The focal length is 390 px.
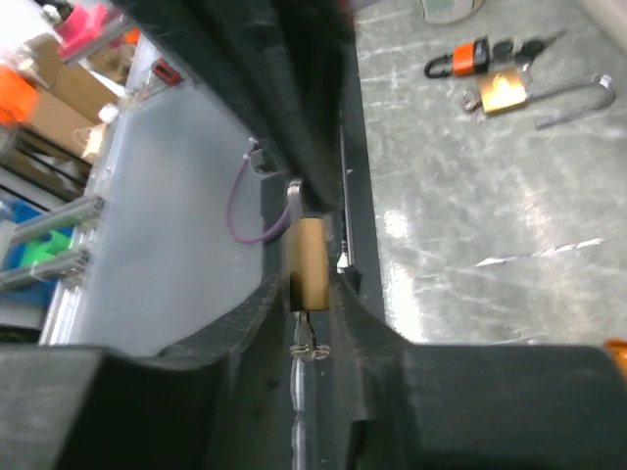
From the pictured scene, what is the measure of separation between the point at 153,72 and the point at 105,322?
623mm

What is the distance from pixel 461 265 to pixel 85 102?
250.8cm

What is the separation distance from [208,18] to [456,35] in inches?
20.18

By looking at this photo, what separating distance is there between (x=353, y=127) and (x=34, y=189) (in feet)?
6.999

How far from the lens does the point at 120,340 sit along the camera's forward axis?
0.581 meters

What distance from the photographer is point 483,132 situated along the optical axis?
1.501 ft

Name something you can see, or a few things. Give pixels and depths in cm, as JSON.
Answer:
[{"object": "orange-headed key", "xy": [470, 58], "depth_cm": 48.8}]

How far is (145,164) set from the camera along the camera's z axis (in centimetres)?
76.1

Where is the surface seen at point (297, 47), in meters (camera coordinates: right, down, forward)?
(-0.010, -0.081, 0.166)

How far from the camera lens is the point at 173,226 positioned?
637 mm

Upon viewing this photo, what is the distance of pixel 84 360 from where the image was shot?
0.121ft

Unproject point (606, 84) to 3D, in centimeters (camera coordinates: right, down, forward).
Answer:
(31.2, -16.2, 41.5)

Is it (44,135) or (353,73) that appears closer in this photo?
(353,73)

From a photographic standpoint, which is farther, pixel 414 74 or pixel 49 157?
pixel 49 157

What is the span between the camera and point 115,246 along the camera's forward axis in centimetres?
69.1

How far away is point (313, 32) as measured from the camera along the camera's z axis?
6.61 inches

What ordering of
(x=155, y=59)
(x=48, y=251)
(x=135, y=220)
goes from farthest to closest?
(x=155, y=59), (x=48, y=251), (x=135, y=220)

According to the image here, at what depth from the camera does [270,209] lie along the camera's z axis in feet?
1.810
